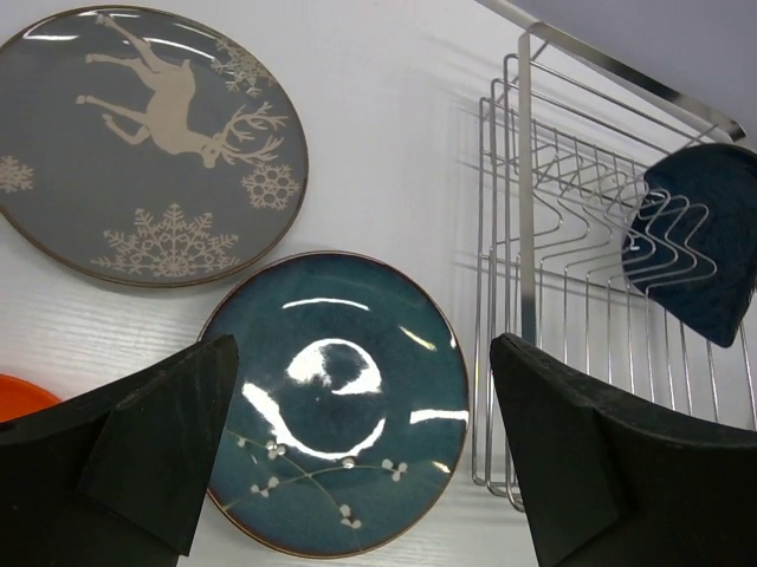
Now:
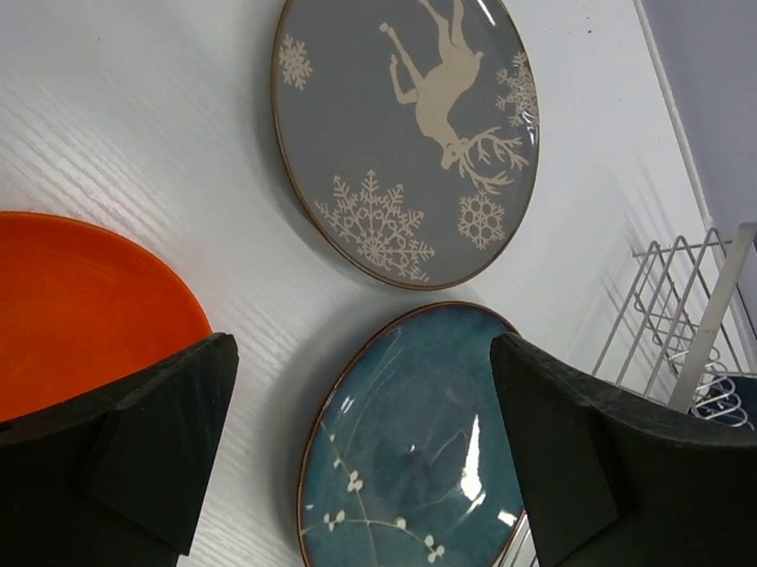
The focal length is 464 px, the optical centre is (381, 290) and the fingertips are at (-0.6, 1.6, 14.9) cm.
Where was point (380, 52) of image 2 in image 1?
[91, 119]
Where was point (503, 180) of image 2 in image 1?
[274, 143]
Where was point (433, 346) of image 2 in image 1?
[280, 308]
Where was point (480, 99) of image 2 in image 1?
[211, 95]
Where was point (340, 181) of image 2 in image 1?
[111, 233]
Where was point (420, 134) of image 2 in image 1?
[170, 155]
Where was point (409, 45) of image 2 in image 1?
[115, 98]
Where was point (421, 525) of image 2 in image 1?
[372, 454]
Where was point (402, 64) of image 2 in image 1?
[118, 115]
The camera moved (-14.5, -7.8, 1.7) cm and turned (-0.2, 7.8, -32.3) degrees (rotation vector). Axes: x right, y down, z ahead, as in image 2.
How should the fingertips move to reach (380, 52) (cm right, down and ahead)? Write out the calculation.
In image 1: (91, 119)
Lens distortion: small
Corrected for the turn = (91, 119) rotated by (0.2, -7.8, 32.3) degrees = (153, -55)
Disparity in x = 153 - 380 = -227 px
Pixels from centre = 153 - 381 = -228 px
Depth = (focal length * move right - pixels from centre * move ahead) / disparity = (464 * (-14.5) - (-228) * 1.7) / (-227) = (-6728 - (-387.6)) / (-227) = -6340.4 / (-227) = 27.9 cm
Right of the camera = (x - centre x) * depth / focal length = (380 - 381) * 27.9 / 464 = -0.1 cm
Down from the camera = (y - centre y) * depth / focal length = (52 - 290) * 27.9 / 464 = -14.3 cm
From the fingertips = (right, down, depth) - fingertips = (-0.1, -14.3, 27.9) - (-0.6, 1.6, 14.9) = (0.5, -15.9, 13.0) cm
Would the fingertips close on that exact spot? no
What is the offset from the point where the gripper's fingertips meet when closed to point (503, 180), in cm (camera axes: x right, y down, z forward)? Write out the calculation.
In image 1: (274, 143)
Lens distortion: small
Corrected for the turn = (274, 143) rotated by (0.2, -7.8, 32.3) degrees = (309, 84)
Disparity in x = 309 - 503 = -194 px
Pixels from centre = 309 - 381 = -72 px
Depth = (focal length * move right - pixels from centre * move ahead) / disparity = (464 * (-14.5) - (-72) * 1.7) / (-194) = (-6728 - (-122.4)) / (-194) = -6605.6 / (-194) = 34.0 cm
Right of the camera = (x - centre x) * depth / focal length = (503 - 381) * 34.0 / 464 = 8.9 cm
Down from the camera = (y - centre y) * depth / focal length = (180 - 290) * 34.0 / 464 = -8.1 cm
From the fingertips = (right, down, depth) - fingertips = (8.9, -8.1, 34.0) - (-0.6, 1.6, 14.9) = (9.5, -9.7, 19.1) cm
Would the fingertips close on that exact spot? no
